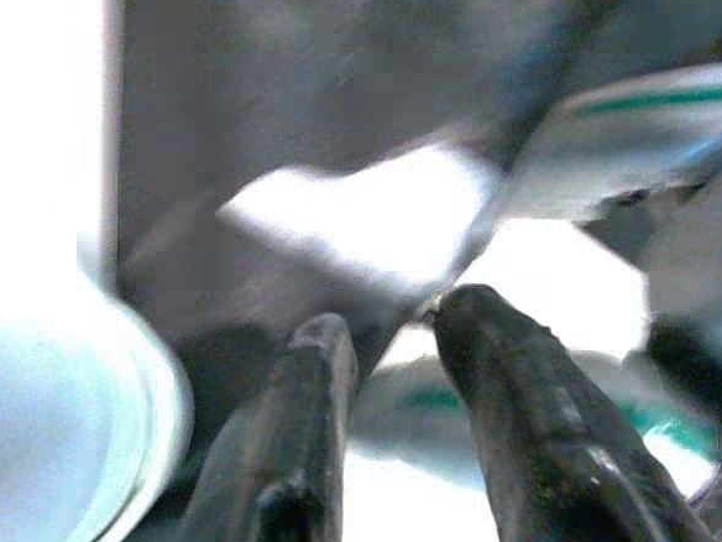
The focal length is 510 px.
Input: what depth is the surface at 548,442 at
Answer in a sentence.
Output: I'd estimate 6.1 cm.
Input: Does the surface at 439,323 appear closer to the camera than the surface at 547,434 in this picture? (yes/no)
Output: no
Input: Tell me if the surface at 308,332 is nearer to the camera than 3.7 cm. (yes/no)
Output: no
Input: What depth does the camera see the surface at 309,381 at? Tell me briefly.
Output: About 7.0 cm.
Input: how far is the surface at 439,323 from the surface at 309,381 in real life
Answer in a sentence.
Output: I get 3.8 cm.
